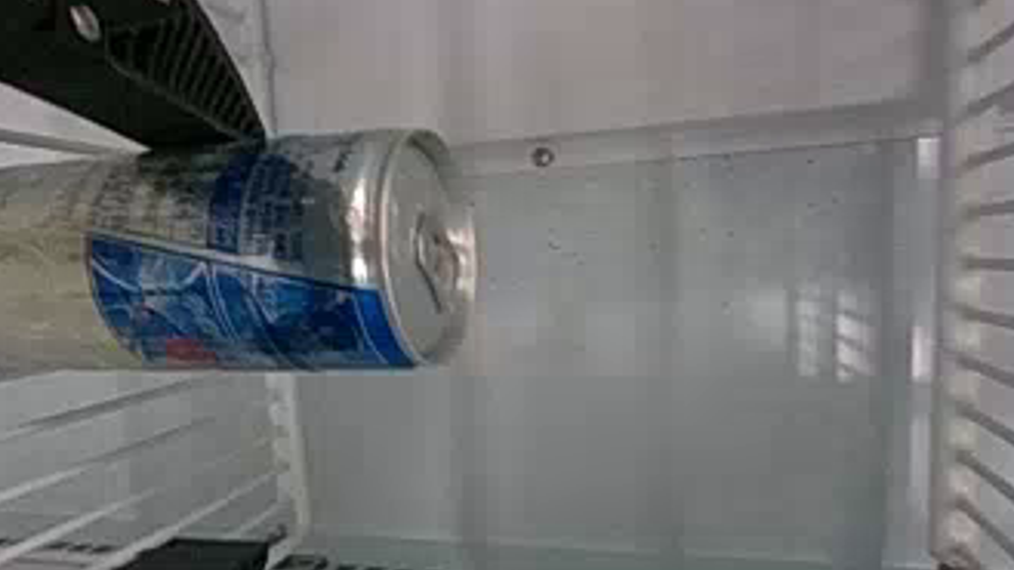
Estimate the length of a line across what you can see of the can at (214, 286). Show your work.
True size ≈ 4.7 cm
Edges: (214, 149), (214, 368)
Apparent size = 368 - 149 = 219 px
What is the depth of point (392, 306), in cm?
12.9
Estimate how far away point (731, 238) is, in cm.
28.0
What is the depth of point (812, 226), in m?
0.271
